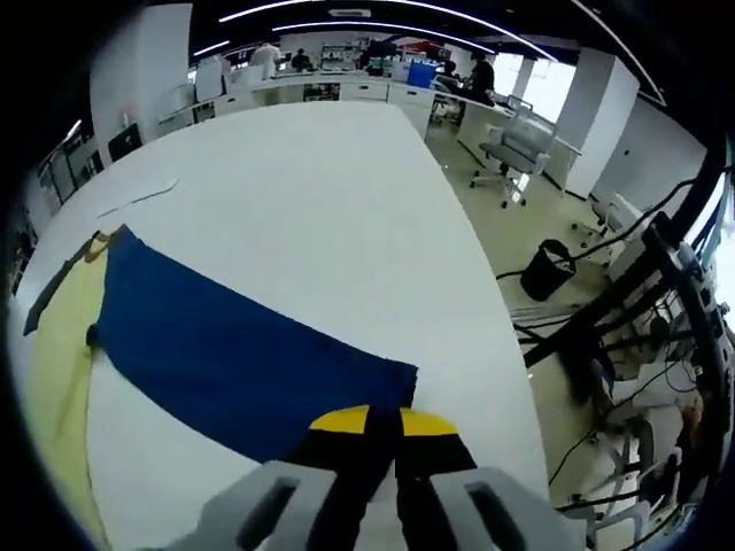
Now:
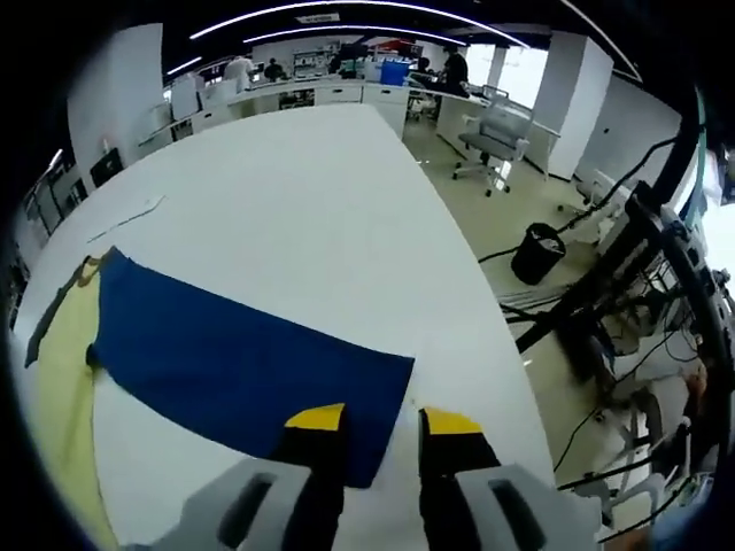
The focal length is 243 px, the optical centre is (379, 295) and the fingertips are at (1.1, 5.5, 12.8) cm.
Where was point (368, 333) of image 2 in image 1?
[374, 338]
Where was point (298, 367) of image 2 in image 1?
[301, 369]
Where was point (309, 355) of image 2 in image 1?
[313, 357]
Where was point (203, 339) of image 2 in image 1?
[206, 331]
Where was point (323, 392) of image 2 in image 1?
[326, 395]
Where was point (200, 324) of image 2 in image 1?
[204, 315]
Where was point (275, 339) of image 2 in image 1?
[279, 338]
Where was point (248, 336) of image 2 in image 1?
[252, 333]
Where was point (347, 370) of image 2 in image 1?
[350, 374]
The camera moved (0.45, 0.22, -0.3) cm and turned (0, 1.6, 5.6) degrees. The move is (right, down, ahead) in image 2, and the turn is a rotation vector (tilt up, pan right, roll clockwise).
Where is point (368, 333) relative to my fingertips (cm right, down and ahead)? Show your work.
In image 1: (374, 338)
Lens distortion: small
Corrected for the turn = (374, 338) rotated by (0, -1.6, -5.6) degrees = (371, 339)
Disparity in y = 339 − 333 = 6 px, too small to triangulate
Estimated depth ≈ 17.5 cm
Right of the camera = (x − centre x) × depth / focal length = (368 − 379) × 17.5 / 243 = -0.8 cm
Down from the camera = (y − centre y) × depth / focal length = (333 − 295) × 17.5 / 243 = 2.7 cm
Offset = (right, down, depth) − fingertips = (-0.8, 2.7, 17.5) − (1.1, 5.5, 12.8) = (-1.9, -2.8, 4.7) cm
Between the fingers? no
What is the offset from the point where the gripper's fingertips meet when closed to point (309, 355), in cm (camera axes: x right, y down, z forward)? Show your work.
In image 1: (313, 357)
Lens distortion: small
Corrected for the turn = (313, 357) rotated by (0, -1.6, -5.6) degrees = (312, 364)
Disparity in y = 364 − 355 = 9 px, too small to triangulate
Estimated depth ≈ 15.1 cm
Right of the camera ≈ -4.6 cm
Down from the camera ≈ 3.9 cm
Offset = (right, down, depth) − fingertips = (-4.6, 3.9, 15.1) − (1.1, 5.5, 12.8) = (-5.7, -1.6, 2.3) cm
Between the fingers? no
